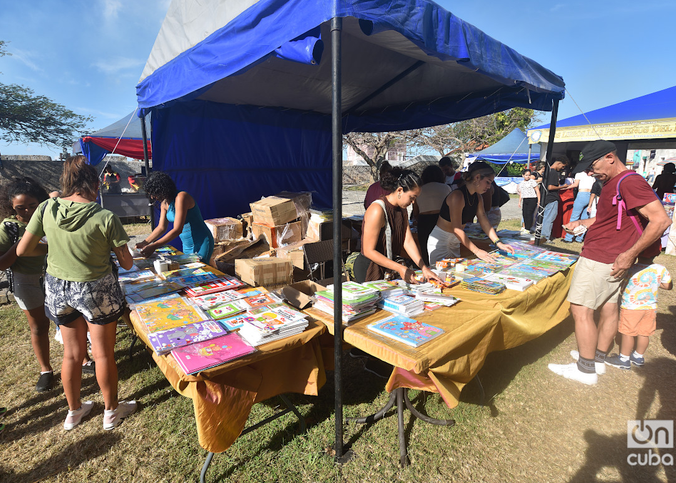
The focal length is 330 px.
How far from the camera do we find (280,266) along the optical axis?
379cm

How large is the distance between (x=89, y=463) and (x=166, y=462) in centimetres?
46

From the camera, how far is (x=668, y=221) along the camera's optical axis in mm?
2212

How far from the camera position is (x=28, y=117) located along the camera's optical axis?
1619 cm

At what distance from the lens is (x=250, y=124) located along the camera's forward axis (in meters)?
5.81

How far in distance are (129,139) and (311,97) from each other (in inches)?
218

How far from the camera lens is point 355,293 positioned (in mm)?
2202

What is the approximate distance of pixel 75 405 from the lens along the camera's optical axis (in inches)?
90.6

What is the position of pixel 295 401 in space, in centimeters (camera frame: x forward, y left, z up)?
(255, 32, -122)

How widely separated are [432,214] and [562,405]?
7.92 feet

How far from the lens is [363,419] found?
7.39ft

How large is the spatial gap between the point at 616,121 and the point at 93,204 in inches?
442

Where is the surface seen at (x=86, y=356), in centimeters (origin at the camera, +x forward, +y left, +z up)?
(304, 228, -105)

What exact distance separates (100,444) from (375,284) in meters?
2.08

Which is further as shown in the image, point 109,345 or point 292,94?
point 292,94

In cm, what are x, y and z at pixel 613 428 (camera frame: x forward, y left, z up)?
(228, -188, -128)

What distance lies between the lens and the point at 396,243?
2.79m

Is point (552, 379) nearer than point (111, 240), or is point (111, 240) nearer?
point (111, 240)

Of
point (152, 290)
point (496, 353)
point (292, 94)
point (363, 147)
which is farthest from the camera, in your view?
point (363, 147)

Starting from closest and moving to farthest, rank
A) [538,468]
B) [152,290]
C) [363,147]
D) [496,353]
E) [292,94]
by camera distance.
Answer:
1. [538,468]
2. [152,290]
3. [496,353]
4. [292,94]
5. [363,147]

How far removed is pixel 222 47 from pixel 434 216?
2992 millimetres

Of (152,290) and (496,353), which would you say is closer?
(152,290)

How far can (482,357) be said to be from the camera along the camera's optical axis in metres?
2.03
